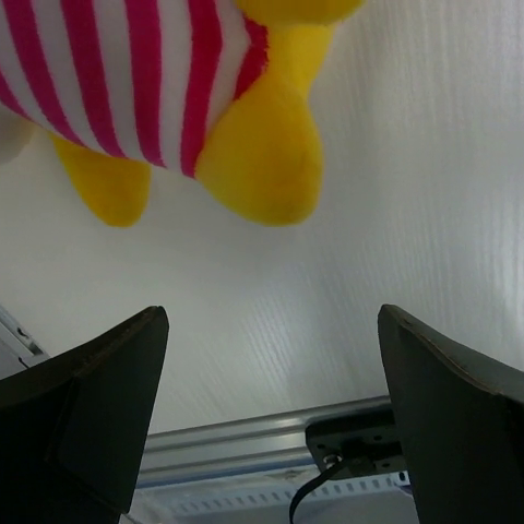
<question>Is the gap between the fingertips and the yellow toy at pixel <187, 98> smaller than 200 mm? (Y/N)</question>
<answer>Y.</answer>
